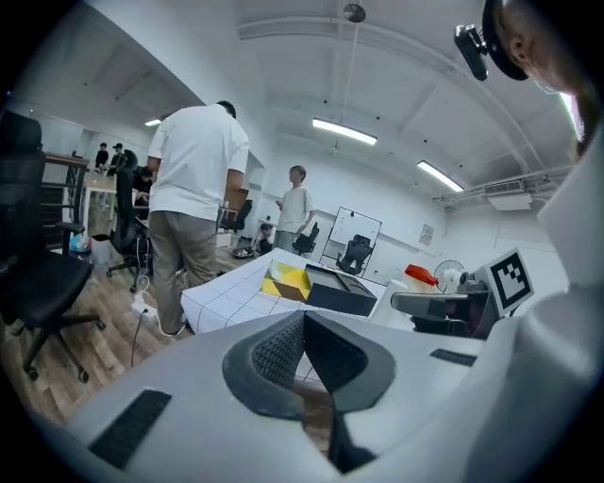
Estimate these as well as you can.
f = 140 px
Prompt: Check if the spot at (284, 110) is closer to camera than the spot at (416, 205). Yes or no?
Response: yes

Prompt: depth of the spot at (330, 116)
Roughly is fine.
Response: It's about 2.5 meters away.

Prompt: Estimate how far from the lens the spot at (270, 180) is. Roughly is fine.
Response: Around 3.8 meters.

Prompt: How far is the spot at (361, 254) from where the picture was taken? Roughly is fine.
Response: That's 2.8 meters.

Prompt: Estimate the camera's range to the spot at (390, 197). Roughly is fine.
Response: I'd estimate 3.5 meters.

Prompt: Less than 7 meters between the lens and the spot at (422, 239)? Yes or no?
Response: yes

